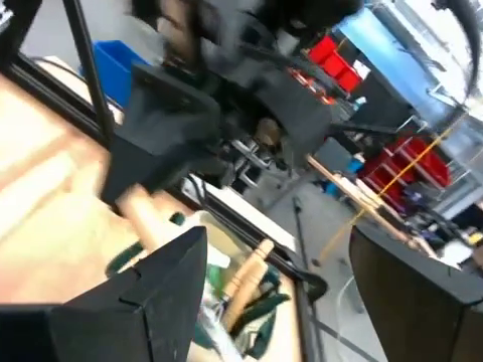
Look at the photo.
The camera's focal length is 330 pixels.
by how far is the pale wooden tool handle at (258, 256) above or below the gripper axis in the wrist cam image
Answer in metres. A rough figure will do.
down by 0.18 metres
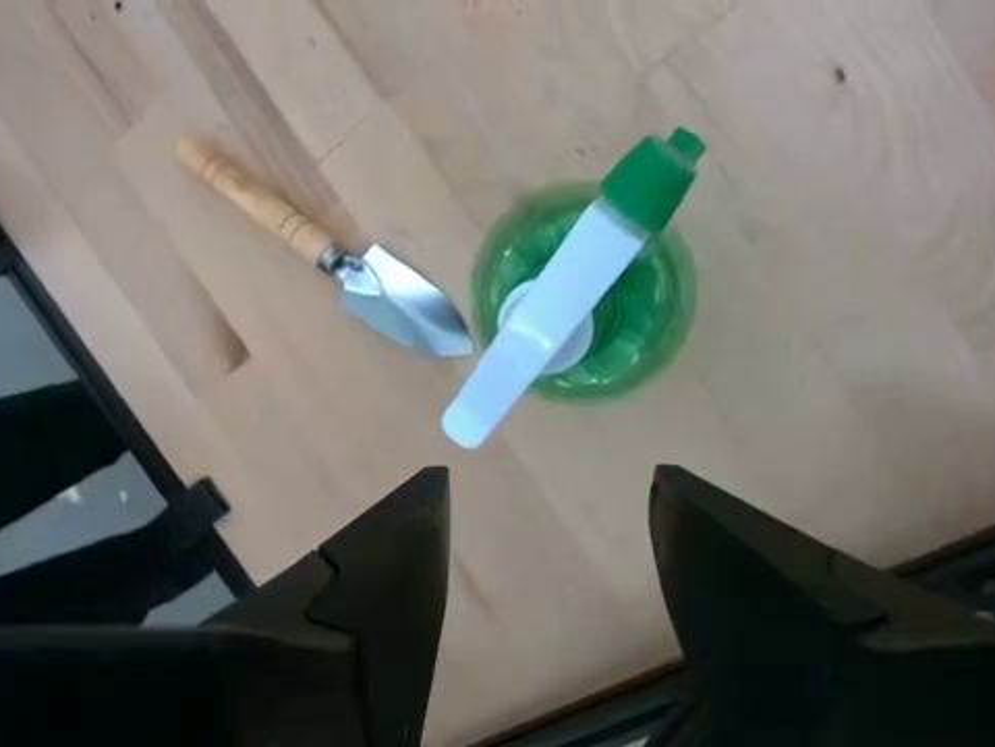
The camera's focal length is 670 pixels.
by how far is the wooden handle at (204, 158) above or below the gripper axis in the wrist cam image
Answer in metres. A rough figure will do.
up by 0.04 metres
